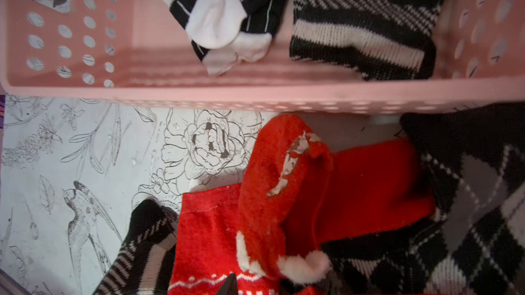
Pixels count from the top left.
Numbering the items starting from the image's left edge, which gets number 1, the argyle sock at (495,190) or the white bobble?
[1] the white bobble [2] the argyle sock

1

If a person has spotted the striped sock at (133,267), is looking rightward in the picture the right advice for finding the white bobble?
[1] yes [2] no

1

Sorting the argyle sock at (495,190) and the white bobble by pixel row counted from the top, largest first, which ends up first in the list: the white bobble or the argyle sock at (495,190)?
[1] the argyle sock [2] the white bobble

2

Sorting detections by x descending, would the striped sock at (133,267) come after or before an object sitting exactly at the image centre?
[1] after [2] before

1

